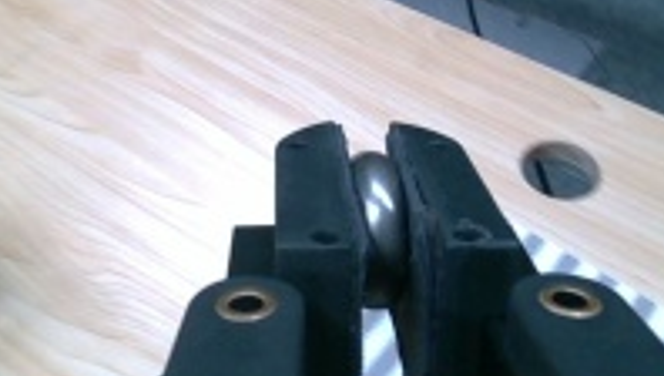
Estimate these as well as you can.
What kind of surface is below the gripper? A light wood-grain tabletop
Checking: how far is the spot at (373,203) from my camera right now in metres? 0.094 m
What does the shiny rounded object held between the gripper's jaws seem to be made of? Shiny metal
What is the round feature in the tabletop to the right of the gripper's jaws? A round hole
